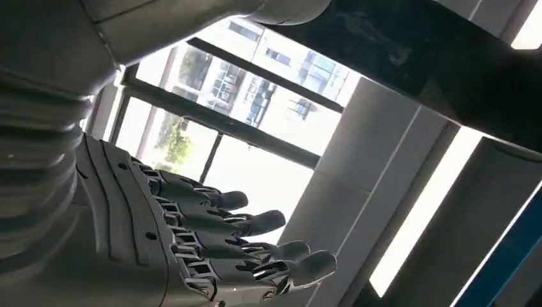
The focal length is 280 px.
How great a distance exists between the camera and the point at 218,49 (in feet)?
9.532

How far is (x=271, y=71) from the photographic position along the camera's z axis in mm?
2980

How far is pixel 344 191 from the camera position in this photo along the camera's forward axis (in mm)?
2706

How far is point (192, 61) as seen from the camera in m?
2.929

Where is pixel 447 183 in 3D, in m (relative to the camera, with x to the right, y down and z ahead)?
(1.092, 0.172, 1.708)

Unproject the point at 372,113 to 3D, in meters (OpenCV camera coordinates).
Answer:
(0.927, -0.384, 2.523)

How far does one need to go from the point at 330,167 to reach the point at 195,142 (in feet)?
4.724

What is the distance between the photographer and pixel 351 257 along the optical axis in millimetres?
2879

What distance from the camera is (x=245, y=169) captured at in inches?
120.66

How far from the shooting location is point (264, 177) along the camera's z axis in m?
3.085

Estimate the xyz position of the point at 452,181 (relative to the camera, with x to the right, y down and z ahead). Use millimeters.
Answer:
(1106, 161, 1680)

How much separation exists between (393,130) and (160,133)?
235.8 cm

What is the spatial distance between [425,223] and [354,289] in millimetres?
1526

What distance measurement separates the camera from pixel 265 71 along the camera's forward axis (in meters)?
2.967

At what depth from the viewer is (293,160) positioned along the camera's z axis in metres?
3.051

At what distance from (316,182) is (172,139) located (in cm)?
159.1

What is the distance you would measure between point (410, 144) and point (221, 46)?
212.9cm

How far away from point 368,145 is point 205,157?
5.531ft
